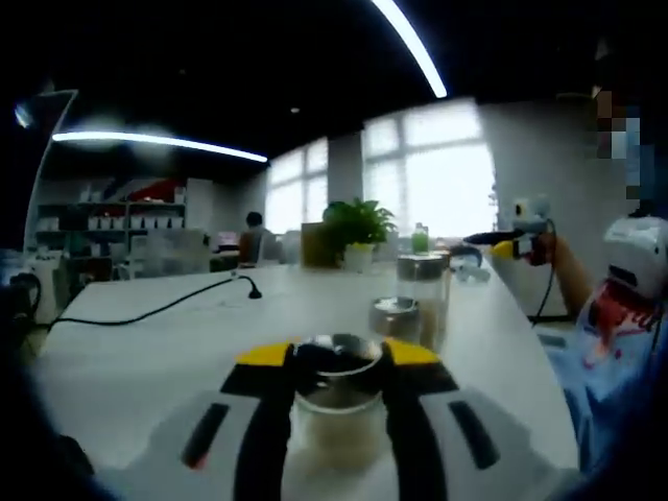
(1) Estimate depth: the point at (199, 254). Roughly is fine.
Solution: roughly 125 centimetres
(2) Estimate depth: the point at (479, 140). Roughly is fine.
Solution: roughly 195 centimetres
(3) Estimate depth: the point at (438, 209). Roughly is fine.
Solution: roughly 236 centimetres
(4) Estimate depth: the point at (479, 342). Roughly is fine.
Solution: roughly 23 centimetres
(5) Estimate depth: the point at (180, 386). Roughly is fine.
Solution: roughly 14 centimetres
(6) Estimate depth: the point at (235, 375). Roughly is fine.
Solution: roughly 7 centimetres
